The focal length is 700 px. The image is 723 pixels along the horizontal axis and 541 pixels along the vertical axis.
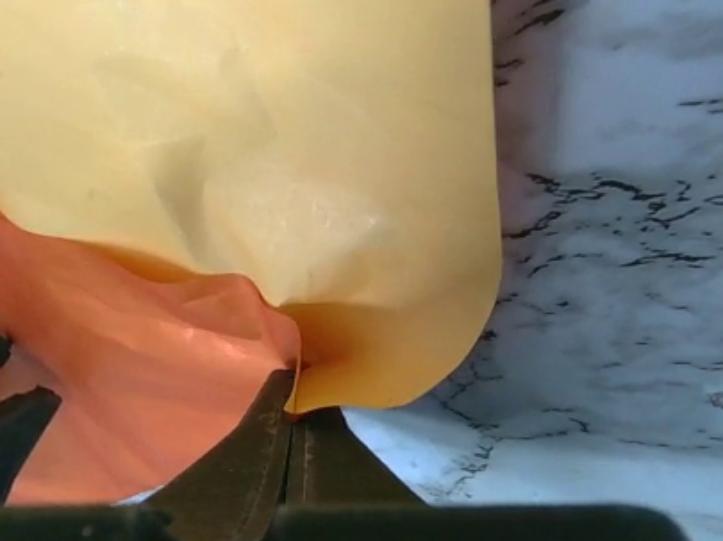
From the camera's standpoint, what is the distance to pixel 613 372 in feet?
0.351

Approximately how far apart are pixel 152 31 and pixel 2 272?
0.368 ft

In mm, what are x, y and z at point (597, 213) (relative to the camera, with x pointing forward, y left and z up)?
(90, -30, 7)

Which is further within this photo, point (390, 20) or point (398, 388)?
point (398, 388)

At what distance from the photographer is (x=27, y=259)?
0.571 ft

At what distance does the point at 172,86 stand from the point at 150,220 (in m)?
0.033

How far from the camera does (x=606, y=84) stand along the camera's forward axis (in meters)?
0.079

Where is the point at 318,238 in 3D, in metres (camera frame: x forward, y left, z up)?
(0.114, 0.007, 0.005)

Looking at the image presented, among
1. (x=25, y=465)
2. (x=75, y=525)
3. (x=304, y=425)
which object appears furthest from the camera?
(x=25, y=465)

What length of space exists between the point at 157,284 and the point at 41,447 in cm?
11.6

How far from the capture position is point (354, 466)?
9.2 centimetres

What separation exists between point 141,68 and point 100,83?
0.011 m

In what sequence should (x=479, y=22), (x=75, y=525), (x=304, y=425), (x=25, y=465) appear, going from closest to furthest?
(x=75, y=525) → (x=479, y=22) → (x=304, y=425) → (x=25, y=465)

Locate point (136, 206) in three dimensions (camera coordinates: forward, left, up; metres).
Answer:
(0.133, 0.043, 0.012)

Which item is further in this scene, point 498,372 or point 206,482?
point 498,372

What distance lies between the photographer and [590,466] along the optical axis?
0.408ft

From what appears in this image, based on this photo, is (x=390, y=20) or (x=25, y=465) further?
(x=25, y=465)

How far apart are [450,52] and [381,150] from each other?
0.018 metres

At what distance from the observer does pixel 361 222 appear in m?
0.107

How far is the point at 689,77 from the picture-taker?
75 millimetres

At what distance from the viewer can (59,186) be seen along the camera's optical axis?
0.142 metres

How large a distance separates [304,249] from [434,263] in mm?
23

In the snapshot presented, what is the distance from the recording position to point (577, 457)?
124 millimetres
